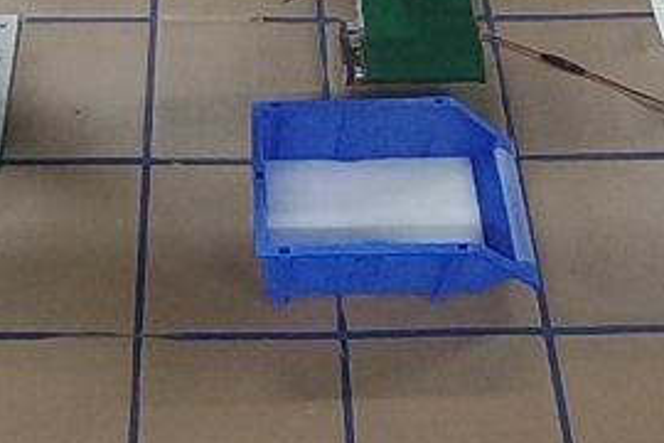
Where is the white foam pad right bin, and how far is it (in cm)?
(325, 200), 111.6 cm
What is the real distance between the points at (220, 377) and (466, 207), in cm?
36.2
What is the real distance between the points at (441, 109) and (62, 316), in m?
0.509
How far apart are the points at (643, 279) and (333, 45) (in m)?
0.495
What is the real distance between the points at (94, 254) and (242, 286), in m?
0.186
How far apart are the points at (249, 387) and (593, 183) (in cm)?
51.5
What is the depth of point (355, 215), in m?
1.102
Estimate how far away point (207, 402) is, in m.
1.024
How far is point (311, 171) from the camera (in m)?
1.133
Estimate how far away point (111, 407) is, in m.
1.019
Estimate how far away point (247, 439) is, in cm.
100.1
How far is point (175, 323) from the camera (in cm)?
106.7
